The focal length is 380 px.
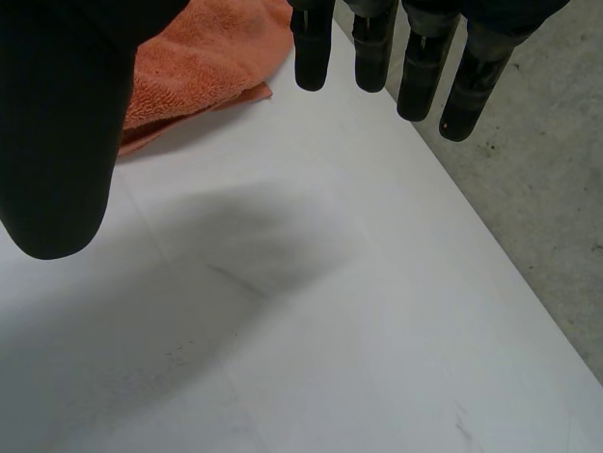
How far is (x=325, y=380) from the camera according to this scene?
23.2cm

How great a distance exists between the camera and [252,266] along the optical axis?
244 millimetres

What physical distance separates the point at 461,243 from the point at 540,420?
0.211 meters

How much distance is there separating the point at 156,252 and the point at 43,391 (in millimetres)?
82

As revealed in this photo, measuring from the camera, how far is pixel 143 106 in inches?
8.11

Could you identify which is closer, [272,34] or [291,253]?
[291,253]

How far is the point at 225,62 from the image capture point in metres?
0.273

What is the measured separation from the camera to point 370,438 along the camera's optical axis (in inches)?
9.08

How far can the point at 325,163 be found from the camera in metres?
0.372

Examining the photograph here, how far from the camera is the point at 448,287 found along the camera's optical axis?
1.319 ft

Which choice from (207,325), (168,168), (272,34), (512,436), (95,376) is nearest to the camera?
(95,376)

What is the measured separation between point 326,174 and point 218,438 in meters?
0.247

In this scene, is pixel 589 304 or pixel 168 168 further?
pixel 589 304

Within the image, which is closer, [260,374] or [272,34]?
[260,374]

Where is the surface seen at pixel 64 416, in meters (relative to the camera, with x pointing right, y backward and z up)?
(-0.091, -0.143, -0.073)

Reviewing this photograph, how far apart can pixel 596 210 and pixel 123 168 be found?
1.972 ft

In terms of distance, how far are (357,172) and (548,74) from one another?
1.143ft

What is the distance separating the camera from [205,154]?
0.270m

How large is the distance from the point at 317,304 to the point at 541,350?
0.383m

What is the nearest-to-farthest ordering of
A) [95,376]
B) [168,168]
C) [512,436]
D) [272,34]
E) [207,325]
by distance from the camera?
[95,376] → [207,325] → [168,168] → [512,436] → [272,34]

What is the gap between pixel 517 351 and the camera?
43.2cm

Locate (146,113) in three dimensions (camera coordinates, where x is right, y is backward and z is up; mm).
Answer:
(-87, -210, 63)

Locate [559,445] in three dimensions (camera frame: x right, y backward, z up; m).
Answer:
(0.253, -0.375, -0.216)
